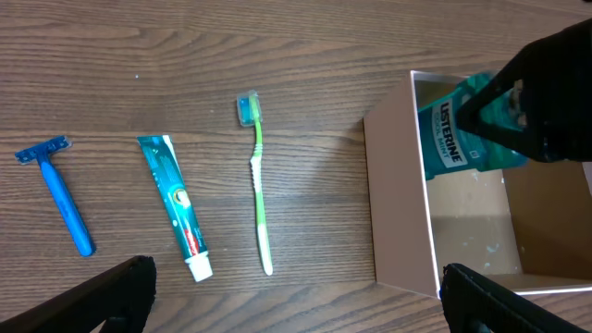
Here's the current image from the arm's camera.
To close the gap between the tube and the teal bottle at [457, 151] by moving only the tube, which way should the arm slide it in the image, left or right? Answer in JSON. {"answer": "right"}
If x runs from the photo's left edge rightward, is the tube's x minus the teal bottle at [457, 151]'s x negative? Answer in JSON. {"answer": "yes"}
